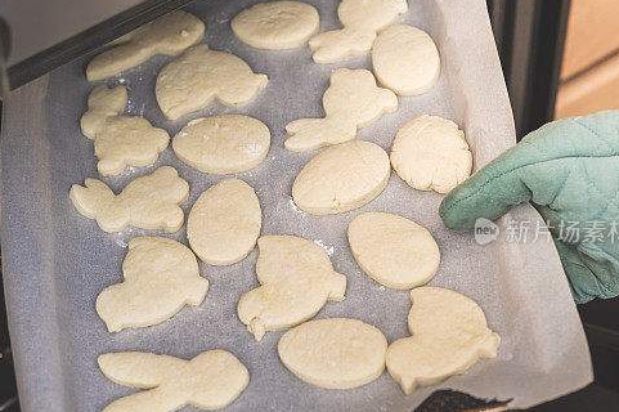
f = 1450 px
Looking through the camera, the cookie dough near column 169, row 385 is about 0.793m away.
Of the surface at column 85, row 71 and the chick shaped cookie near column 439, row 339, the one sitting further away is the surface at column 85, row 71.
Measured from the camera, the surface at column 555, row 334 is 0.796m away.
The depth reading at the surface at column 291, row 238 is 0.867m.
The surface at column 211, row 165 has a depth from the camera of 0.897m.
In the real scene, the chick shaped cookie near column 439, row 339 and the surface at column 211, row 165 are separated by 0.191m, point to point.
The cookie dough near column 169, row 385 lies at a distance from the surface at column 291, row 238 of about 0.126m.
